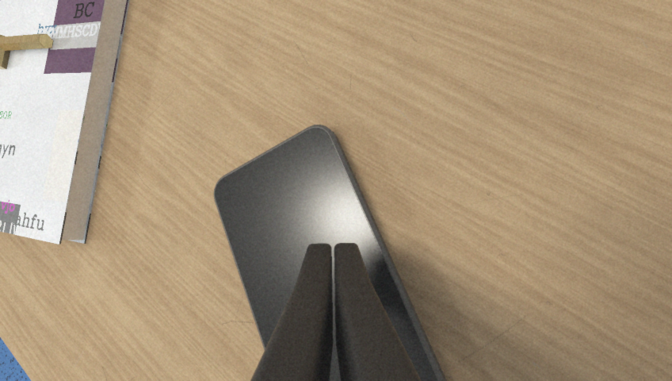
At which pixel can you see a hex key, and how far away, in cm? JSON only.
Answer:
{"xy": [21, 45], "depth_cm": 22.2}

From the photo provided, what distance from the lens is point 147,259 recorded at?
7.78 inches

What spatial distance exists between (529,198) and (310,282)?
98 mm

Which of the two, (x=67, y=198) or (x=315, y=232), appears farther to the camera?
(x=67, y=198)

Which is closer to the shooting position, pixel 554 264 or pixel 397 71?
pixel 554 264

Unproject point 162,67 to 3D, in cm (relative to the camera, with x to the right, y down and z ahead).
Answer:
(-10.5, -7.4, 21.1)

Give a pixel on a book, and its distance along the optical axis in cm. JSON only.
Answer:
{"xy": [56, 113], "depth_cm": 21.4}

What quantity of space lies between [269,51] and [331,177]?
0.081 m

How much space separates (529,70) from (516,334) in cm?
10.6

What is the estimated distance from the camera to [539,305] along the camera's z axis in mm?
134

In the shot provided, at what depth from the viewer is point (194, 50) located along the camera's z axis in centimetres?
20.4

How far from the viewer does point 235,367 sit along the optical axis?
172 millimetres

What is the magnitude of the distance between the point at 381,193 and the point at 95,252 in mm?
178

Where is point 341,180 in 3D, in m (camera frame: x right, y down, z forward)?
(0.002, -0.004, 0.157)

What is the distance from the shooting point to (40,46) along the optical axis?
21.8 centimetres

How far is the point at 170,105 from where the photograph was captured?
0.673ft

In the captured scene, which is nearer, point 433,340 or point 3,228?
point 433,340

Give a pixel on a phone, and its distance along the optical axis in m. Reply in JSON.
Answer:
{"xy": [301, 213], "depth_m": 0.161}

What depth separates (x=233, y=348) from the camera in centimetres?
17.4

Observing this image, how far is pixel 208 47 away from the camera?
20.1 centimetres
